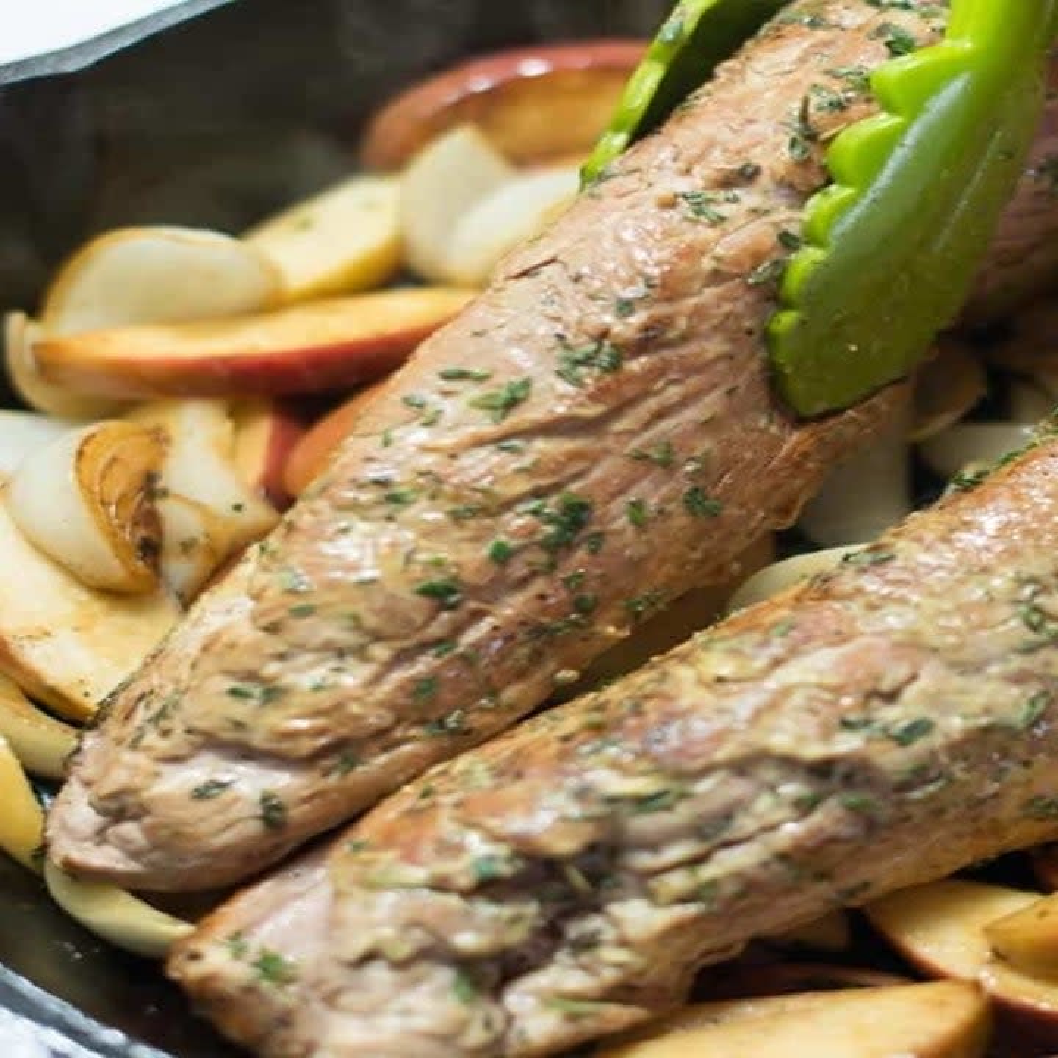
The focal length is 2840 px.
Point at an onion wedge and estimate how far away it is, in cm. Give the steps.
Pixel: (157, 279)
Opposite edges: (46, 294), (275, 268)
Span in the image = sqrt((275 - 46)**2 + (294 - 268)**2) = 230 px
True span ~ 3.7 cm
Distance from the camera = focal length * true span / span in the image = 2840 * 3.7 / 230 = 45.7 cm
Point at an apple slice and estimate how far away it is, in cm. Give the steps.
Pixel: (254, 348)
Opposite edges: (46, 375), (472, 296)
Span in the image = sqrt((472 - 46)**2 + (375 - 296)**2) = 433 px
True span ~ 6.9 cm
Distance from the camera = focal length * true span / span in the image = 2840 * 6.9 / 433 = 45.3 cm
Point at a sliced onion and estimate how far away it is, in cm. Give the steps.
Pixel: (202, 492)
Opposite edges: (191, 400), (209, 578)
Span in the image = sqrt((209 - 191)**2 + (578 - 400)**2) = 179 px
True span ~ 2.7 cm
Distance from the camera = focal length * true span / span in the image = 2840 * 2.7 / 179 = 42.8 cm
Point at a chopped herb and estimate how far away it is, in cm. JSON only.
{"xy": [588, 362], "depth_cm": 37.3}
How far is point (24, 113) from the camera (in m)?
0.467
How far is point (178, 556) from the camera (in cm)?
42.3
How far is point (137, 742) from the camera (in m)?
0.362
